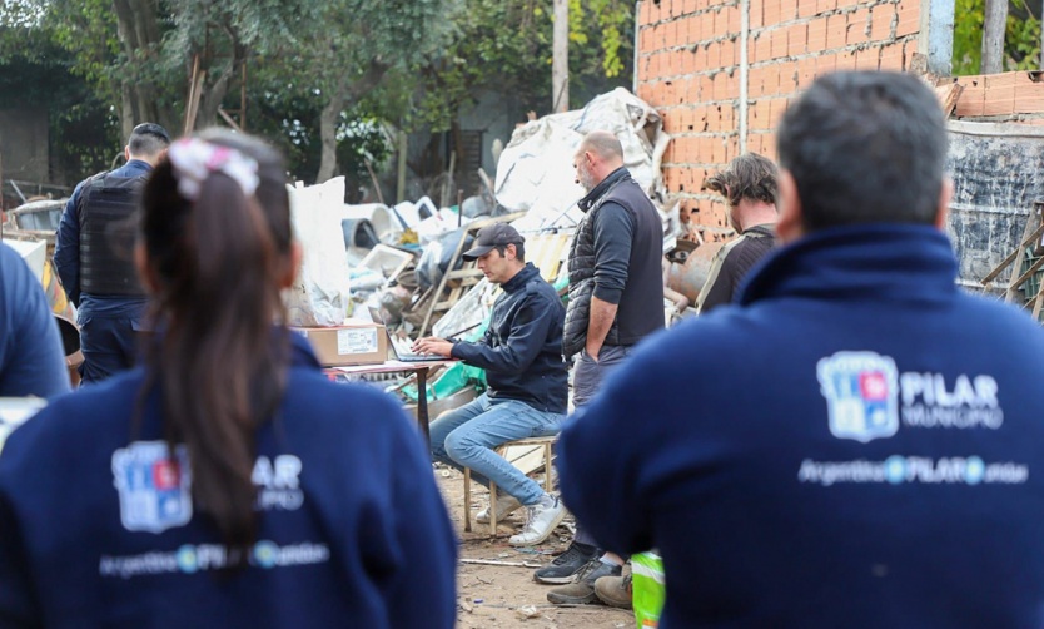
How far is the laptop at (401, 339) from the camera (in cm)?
586.7
